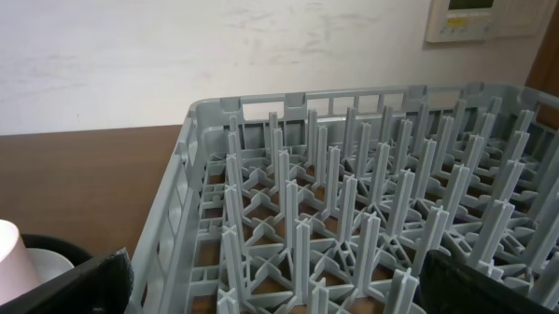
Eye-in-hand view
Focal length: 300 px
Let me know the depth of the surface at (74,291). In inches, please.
2.7 in
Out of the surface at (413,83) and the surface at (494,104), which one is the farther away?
the surface at (413,83)
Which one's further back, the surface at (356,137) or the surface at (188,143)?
the surface at (356,137)
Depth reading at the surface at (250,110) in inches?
20.3 in
